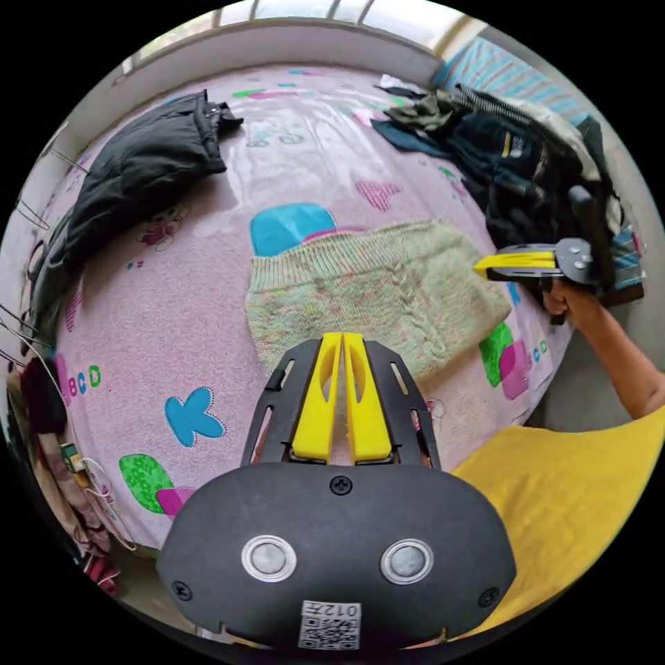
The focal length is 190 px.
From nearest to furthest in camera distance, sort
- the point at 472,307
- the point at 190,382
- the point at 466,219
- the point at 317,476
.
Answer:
1. the point at 317,476
2. the point at 190,382
3. the point at 472,307
4. the point at 466,219

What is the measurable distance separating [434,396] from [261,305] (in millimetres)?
315

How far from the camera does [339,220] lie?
12.45 inches

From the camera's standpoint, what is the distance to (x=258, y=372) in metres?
0.264

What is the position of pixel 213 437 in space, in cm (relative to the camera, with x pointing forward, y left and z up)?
(23.8, 18.4, -15.1)

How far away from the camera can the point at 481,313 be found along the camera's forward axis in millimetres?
309

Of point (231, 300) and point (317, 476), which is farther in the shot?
point (231, 300)

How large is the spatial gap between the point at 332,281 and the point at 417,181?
0.408 meters

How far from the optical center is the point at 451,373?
1.049ft

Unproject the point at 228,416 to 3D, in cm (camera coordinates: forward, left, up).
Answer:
(24.7, 15.6, -11.5)

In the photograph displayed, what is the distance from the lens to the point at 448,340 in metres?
0.290

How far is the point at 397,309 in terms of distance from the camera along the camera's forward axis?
10.97 inches

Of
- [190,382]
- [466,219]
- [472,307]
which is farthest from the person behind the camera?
[466,219]

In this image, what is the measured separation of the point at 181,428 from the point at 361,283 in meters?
0.353

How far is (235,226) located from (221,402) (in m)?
0.288

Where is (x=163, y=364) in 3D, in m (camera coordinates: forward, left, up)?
(0.233, 0.268, -0.041)

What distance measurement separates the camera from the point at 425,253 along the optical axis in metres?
0.297

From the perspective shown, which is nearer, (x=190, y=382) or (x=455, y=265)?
(x=190, y=382)

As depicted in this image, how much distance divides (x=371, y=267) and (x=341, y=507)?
27.7 cm

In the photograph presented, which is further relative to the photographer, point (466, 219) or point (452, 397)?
point (466, 219)

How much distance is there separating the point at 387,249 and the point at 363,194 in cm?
16.6

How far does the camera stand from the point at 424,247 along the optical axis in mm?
301

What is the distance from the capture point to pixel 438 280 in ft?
0.965
